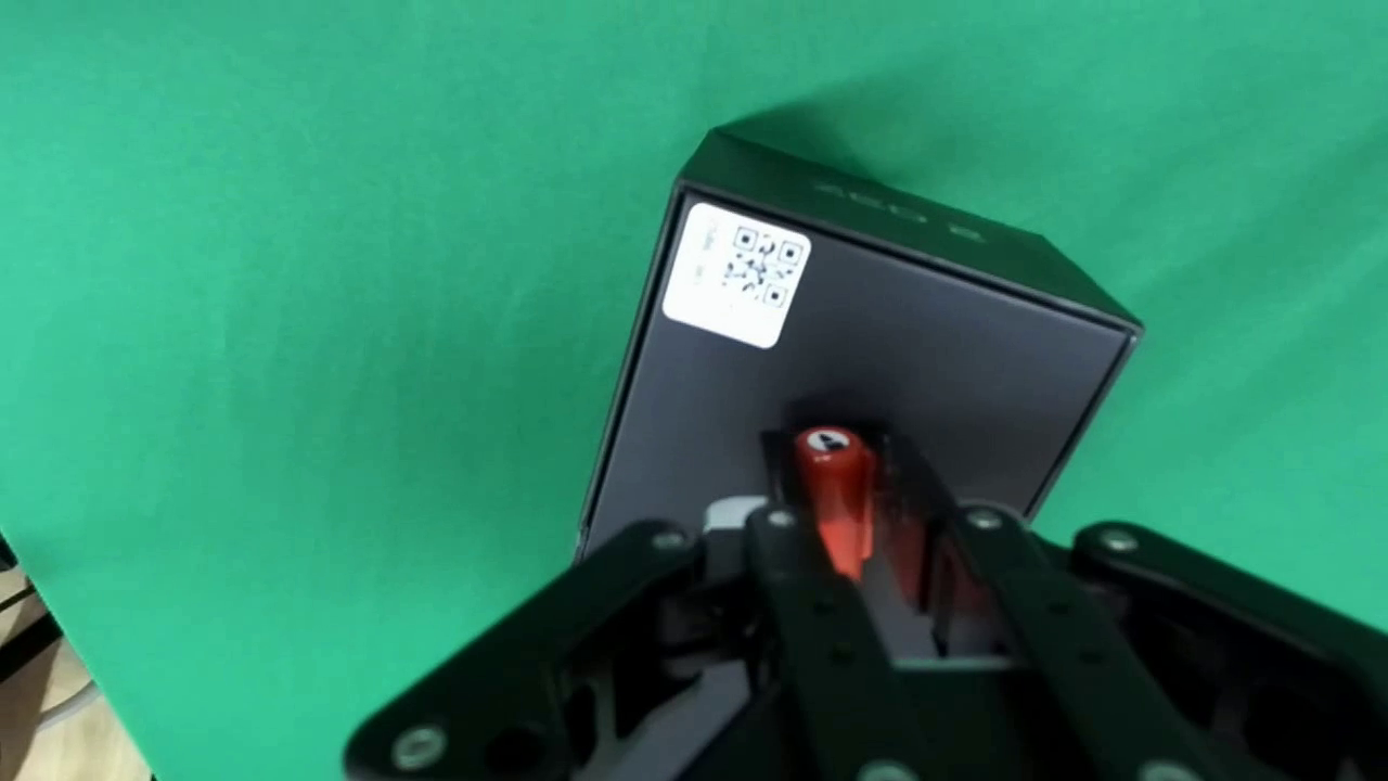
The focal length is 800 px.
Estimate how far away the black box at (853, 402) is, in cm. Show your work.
Real span ~ 9.9 cm
Opposite edges: (631, 338), (1063, 464)
Span in the image = sqrt((1063 - 631)**2 + (464 - 338)**2) = 450 px
Distance from the camera = focal length * real span / span in the image = 800 * 9.9 / 450 = 17.6 cm
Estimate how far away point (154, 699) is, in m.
0.350
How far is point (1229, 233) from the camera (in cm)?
22.5
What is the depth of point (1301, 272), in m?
0.228
